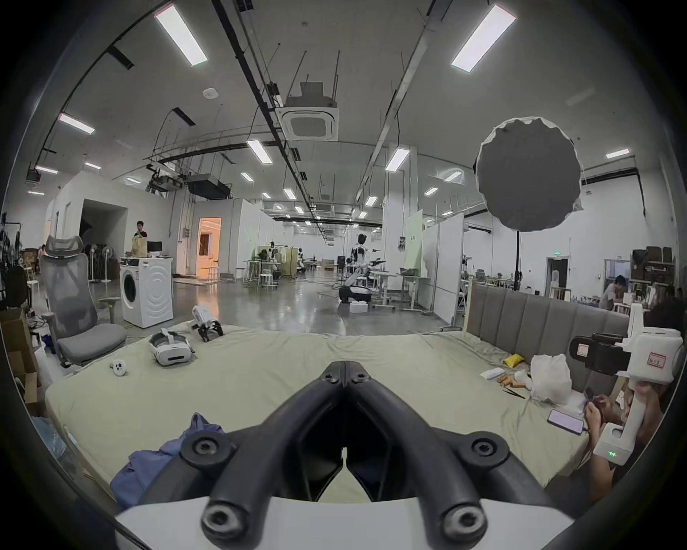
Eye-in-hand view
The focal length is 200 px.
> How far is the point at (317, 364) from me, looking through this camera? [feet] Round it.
3 feet
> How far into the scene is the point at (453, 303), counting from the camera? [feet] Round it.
9 feet
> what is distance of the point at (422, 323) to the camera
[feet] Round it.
10 feet
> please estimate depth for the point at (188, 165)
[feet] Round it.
17 feet
